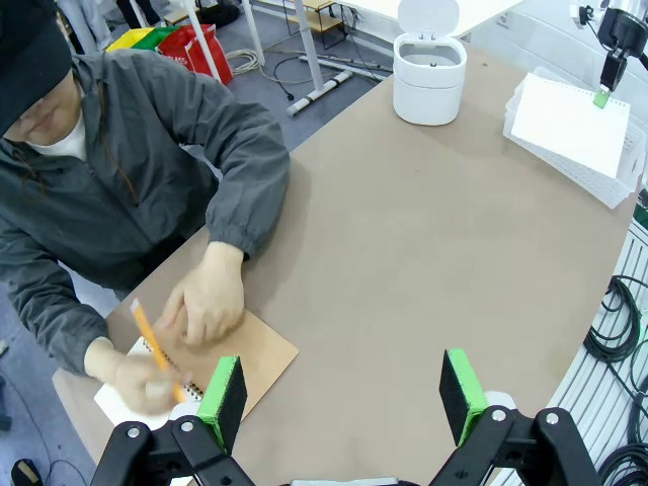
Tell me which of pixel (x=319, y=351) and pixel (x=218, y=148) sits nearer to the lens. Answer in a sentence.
Of the two, pixel (x=319, y=351) and pixel (x=218, y=148), the one nearest the camera is pixel (x=319, y=351).

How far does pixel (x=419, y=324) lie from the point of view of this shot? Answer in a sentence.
From the lens, pixel (x=419, y=324) is about 0.489 meters away.

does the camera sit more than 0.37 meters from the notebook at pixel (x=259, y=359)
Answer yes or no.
Yes

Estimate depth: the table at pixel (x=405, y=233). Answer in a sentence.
The distance from the camera to the table at pixel (x=405, y=233) is 0.559 meters.

